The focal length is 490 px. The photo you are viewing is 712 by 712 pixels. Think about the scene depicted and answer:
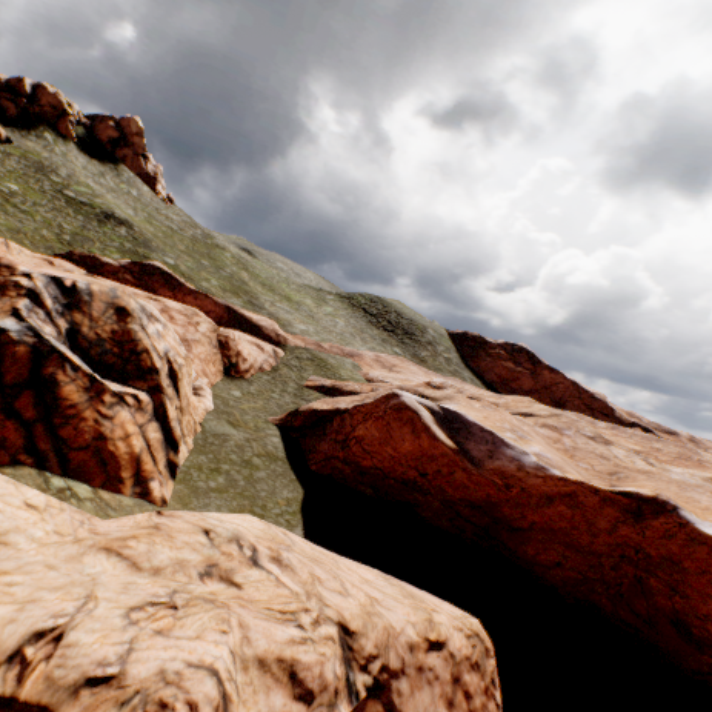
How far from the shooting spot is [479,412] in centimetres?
2450

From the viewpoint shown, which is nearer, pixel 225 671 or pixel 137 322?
pixel 225 671

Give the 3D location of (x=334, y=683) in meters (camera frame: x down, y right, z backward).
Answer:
(7.08, -0.48, -10.11)

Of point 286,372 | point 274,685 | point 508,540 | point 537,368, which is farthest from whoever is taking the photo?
point 537,368

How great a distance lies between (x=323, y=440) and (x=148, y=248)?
3065 cm

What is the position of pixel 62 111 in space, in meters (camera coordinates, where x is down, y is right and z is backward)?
(-28.81, -34.89, -57.15)

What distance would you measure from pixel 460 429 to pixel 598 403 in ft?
167

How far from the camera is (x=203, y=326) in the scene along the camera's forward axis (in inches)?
1183

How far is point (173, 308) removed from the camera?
29577 mm

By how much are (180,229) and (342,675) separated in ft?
189

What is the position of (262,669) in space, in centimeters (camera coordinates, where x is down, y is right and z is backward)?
(622, -187, -915)

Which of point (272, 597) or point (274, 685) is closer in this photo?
point (274, 685)

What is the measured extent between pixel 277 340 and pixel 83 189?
29506mm

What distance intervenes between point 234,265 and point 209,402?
3529cm

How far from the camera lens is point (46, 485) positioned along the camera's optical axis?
43.5ft

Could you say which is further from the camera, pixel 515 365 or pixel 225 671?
pixel 515 365

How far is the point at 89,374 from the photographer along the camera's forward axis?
50.9 feet

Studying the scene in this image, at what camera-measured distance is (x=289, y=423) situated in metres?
27.0

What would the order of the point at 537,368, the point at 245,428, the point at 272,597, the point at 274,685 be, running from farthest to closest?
the point at 537,368 → the point at 245,428 → the point at 272,597 → the point at 274,685

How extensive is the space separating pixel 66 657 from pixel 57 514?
5269 mm

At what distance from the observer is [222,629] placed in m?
9.13

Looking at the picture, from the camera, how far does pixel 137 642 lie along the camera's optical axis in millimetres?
8076

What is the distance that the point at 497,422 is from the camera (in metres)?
24.3
